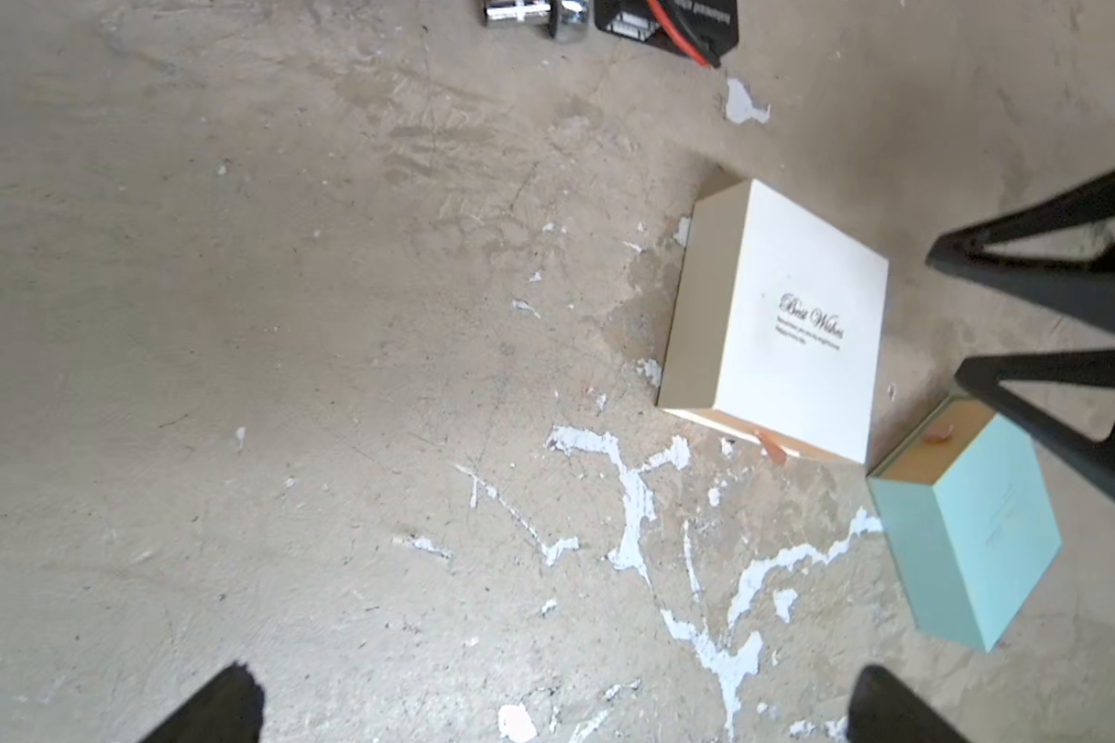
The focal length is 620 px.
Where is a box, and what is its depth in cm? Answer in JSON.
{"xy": [772, 350], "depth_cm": 24.8}
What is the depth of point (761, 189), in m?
0.252
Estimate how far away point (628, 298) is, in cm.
26.1
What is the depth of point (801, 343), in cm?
25.7
